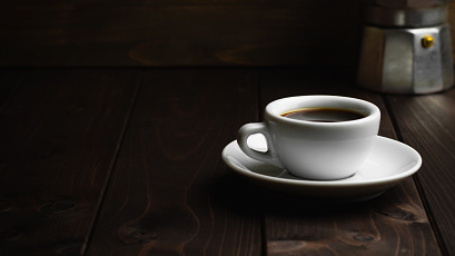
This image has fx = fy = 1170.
In camera coordinates, the saucer rim near [328, 183] has a depth of 77.1 centimetres.
The surface at [55, 198] appears at a camera distance of 84.1 centimetres.
The distance from the black coffee near [323, 115] to the saucer rim near [328, 183] is 7.1 centimetres.
Taking depth into account, the white coffee cup near [315, 137] and the cup rim near [352, 100] are 5.9 centimetres apart.
The distance between the lens and the white coffee cup is 78.2 centimetres.
